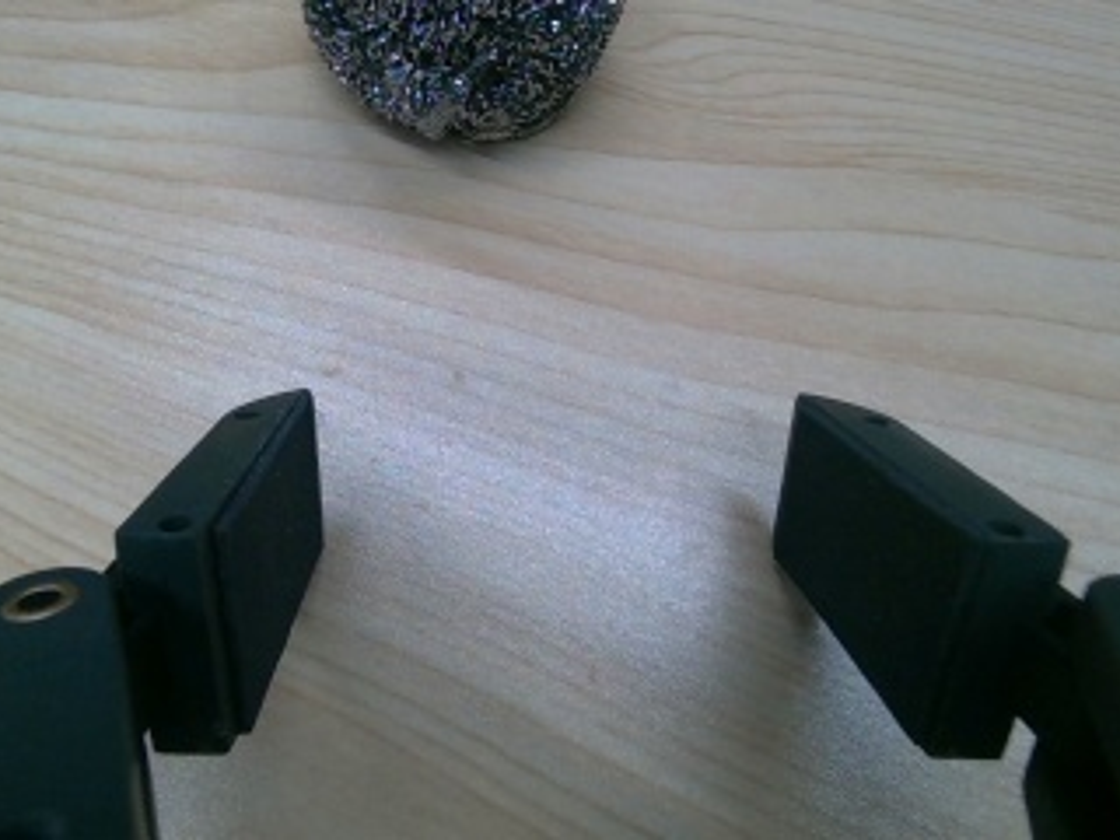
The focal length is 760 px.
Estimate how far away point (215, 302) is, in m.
0.124
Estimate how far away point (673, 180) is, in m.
0.139
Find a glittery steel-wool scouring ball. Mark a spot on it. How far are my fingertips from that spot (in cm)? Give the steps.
Where the fingertips would meet: pixel (548, 478), depth: about 11.2 cm
Glittery steel-wool scouring ball: pixel (467, 68), depth: about 12.2 cm
Forward = object depth - fingertip depth = 12.2 - 11.2 = 1.0 cm
Right of the fingertips: about -1.2 cm
Down from the fingertips: about -6.5 cm
Distance = sqrt(forward^2 + right^2 + down^2) = sqrt(1.0^2 + (-1.2)^2 + (-6.5)^2) = 6.7 cm
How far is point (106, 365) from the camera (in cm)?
11.9
